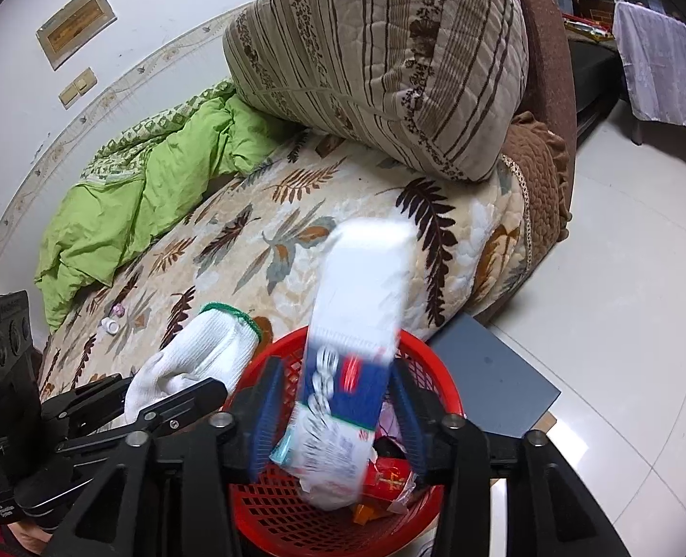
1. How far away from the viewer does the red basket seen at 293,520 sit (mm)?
196
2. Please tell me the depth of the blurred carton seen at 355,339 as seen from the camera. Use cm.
10
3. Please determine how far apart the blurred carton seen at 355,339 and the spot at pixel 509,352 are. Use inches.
13
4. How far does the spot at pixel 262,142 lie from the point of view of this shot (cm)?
71
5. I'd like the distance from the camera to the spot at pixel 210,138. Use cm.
71
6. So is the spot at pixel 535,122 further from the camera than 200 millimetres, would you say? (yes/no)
yes
